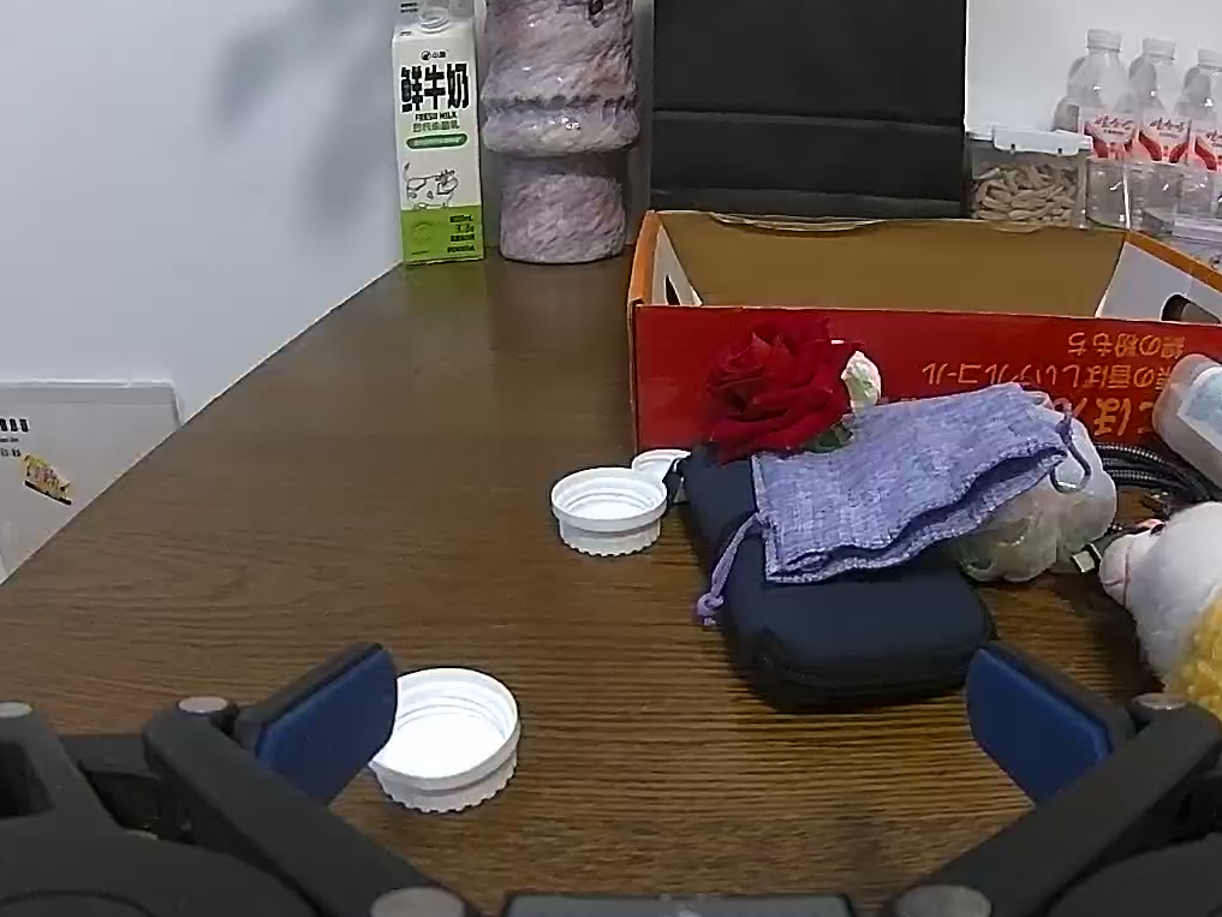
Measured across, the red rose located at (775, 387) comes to 50 millimeters.
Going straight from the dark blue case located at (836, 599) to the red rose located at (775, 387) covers 88 millimeters.
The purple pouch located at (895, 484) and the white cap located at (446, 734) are 142 millimeters apart.
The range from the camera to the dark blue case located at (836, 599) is 242 millimeters.
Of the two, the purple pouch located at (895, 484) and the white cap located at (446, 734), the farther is the purple pouch.
